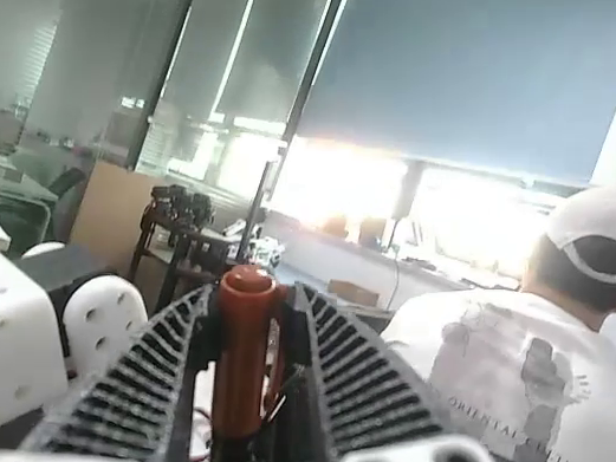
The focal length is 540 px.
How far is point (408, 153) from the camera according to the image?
98.30 inches

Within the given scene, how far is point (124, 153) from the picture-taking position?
8.733 ft

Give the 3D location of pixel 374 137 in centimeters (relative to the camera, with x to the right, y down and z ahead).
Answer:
(33.1, -46.8, 268.0)

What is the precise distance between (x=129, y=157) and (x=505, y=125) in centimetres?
176.8

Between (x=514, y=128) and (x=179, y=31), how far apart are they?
66.95 inches

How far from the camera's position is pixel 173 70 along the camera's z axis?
8.983ft

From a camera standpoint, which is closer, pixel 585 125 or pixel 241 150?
pixel 585 125

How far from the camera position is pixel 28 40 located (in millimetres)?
2357

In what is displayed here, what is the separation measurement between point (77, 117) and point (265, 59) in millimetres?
1080

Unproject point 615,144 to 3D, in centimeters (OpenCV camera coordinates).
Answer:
(106.2, -29.9, 188.6)

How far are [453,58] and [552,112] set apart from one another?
0.581 m

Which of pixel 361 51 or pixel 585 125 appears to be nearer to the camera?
pixel 585 125

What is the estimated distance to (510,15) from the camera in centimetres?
229.2

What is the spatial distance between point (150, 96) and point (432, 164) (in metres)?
1.436

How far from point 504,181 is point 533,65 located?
483 mm

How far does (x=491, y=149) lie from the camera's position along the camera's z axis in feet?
7.238

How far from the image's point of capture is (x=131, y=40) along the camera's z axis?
2.594m

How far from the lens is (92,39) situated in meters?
2.496

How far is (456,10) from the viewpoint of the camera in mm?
2505

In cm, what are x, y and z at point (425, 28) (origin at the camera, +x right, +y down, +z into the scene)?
(57.2, -99.0, 261.6)
